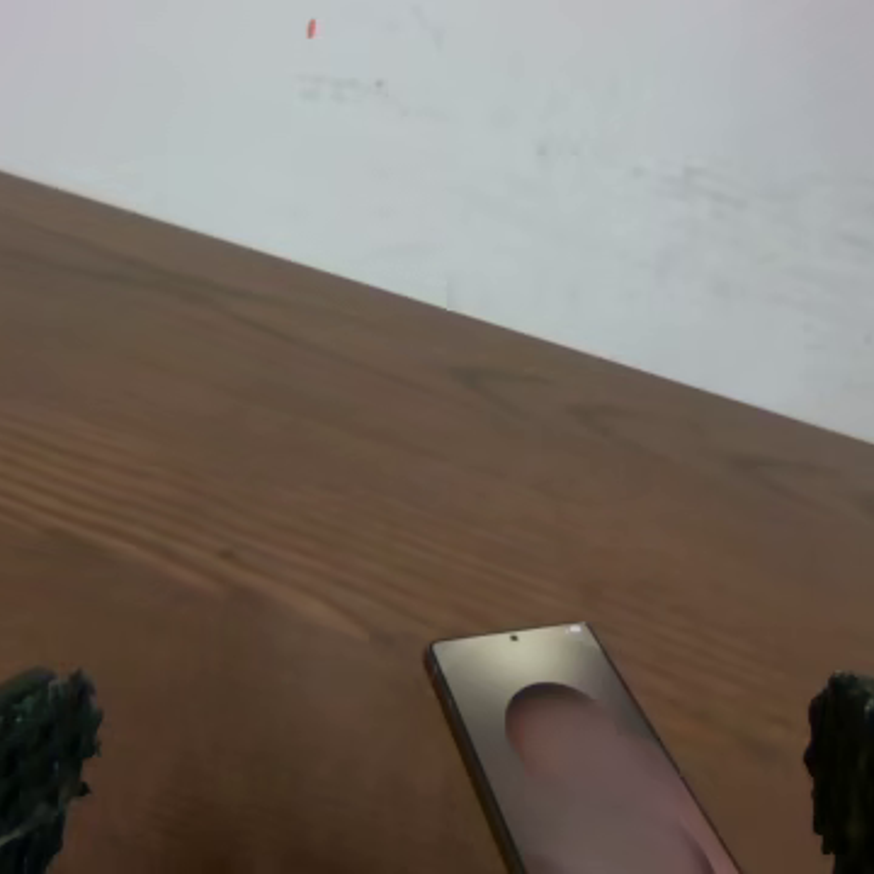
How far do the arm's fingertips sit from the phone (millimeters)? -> 203mm away.
